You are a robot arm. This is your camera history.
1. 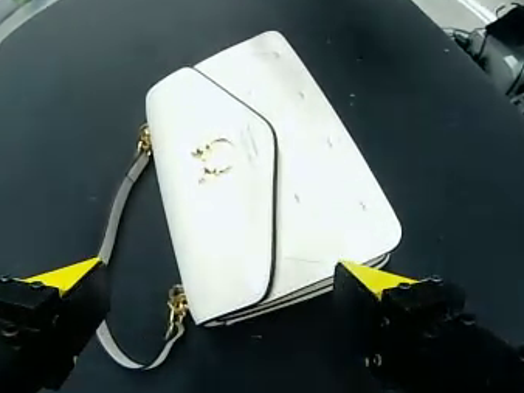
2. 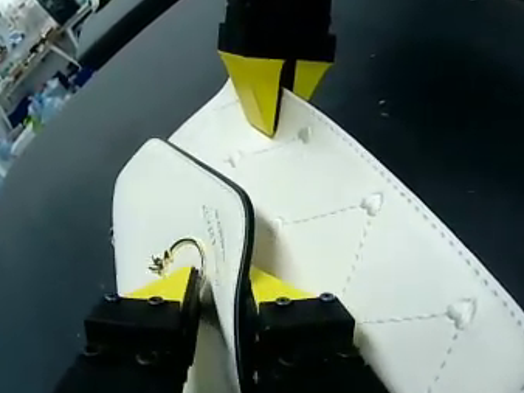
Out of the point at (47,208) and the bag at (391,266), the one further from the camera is the point at (47,208).
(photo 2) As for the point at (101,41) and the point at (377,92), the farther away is the point at (101,41).
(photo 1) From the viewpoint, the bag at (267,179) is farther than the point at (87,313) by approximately 11.7 cm.
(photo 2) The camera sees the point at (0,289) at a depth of 31.9 cm.
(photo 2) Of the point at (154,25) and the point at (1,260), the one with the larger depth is the point at (154,25).
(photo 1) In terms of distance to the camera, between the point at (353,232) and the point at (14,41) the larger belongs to the point at (14,41).
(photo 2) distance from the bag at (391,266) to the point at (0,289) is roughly 44.9 cm
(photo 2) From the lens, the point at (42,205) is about 37.4 cm away.
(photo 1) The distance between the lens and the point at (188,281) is 19.9 cm.
